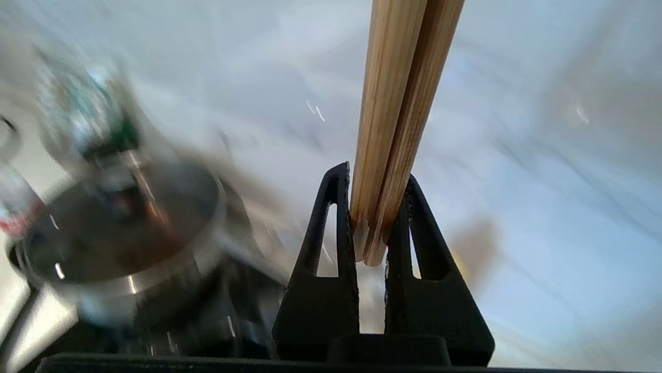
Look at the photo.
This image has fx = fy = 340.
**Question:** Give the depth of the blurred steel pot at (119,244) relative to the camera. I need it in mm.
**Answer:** 469 mm

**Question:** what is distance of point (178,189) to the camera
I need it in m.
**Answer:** 0.544 m

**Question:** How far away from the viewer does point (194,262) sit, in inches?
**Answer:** 18.0 in

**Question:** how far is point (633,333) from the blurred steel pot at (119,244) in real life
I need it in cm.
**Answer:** 66.0 cm

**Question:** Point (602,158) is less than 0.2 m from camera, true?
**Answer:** no

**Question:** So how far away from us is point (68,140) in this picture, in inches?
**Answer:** 23.5 in

